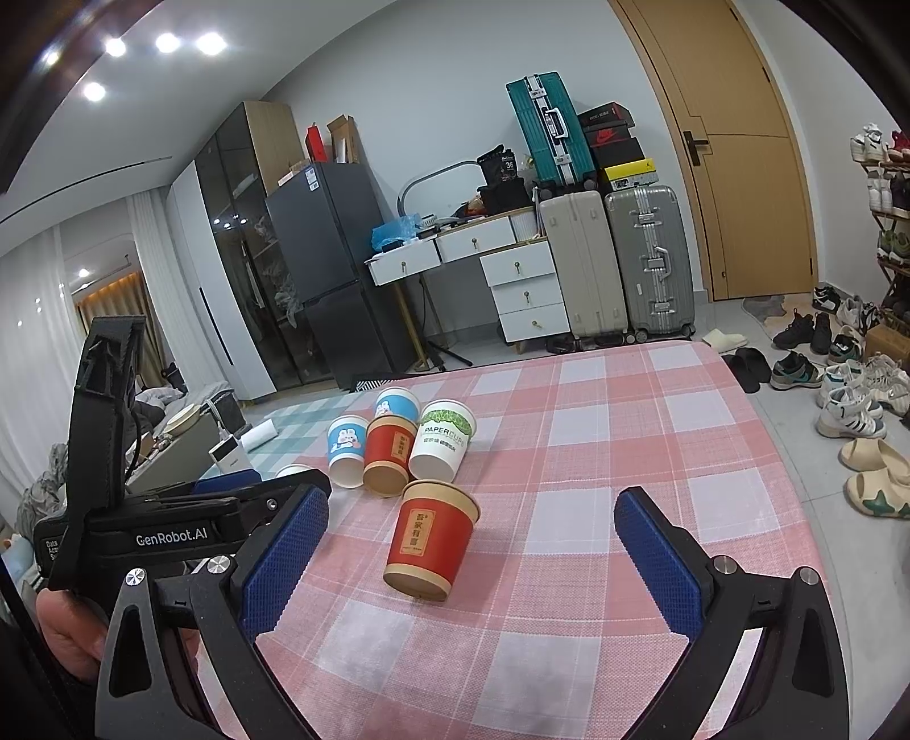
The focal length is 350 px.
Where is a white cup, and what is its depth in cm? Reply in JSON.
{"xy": [447, 430], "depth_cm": 39.6}
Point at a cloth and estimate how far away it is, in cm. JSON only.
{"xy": [547, 638], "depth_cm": 19.9}
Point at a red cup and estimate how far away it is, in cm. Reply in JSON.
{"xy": [437, 517], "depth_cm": 26.6}
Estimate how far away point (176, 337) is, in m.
2.372
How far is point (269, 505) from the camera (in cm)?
13.5
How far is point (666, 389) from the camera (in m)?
0.418
